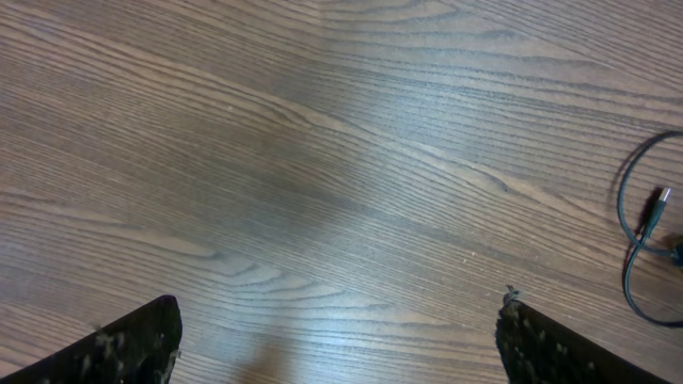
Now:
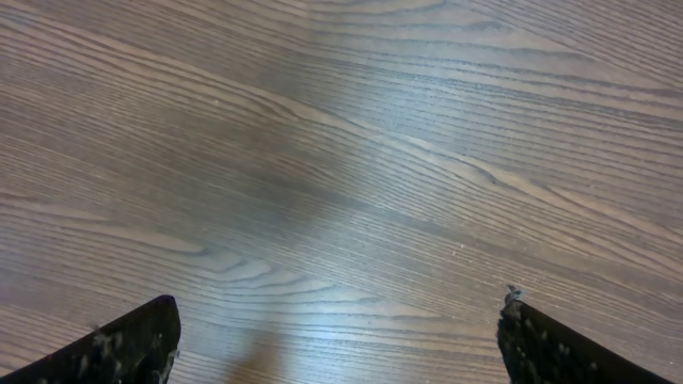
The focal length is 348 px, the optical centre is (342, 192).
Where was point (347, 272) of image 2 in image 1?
[357, 278]
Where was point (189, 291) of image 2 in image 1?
[200, 295]
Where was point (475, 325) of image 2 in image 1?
[485, 334]
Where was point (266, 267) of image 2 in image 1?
[276, 271]
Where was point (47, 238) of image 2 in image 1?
[64, 240]
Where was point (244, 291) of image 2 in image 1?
[255, 296]
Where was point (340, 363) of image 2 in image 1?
[349, 369]
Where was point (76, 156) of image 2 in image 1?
[93, 160]
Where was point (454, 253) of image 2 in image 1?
[464, 261]
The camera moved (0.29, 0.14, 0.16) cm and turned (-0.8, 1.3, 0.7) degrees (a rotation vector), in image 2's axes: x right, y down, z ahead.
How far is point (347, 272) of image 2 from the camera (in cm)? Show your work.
Same point in image 1: (357, 278)
Lens distortion: small
Without the rotation = (357, 278) rotated by (0.8, -1.3, -0.7) degrees = (350, 273)
Disparity in x = 350 - 347 = 3 px, too small to triangulate
Estimated depth ≈ 35.3 cm
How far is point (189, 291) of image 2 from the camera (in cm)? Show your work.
Same point in image 1: (200, 295)
Lens distortion: small
Without the rotation = (200, 295) rotated by (0.8, -1.3, -0.7) degrees = (193, 292)
Disparity in x = 193 - 189 = 4 px, too small to triangulate
Estimated depth ≈ 35.2 cm
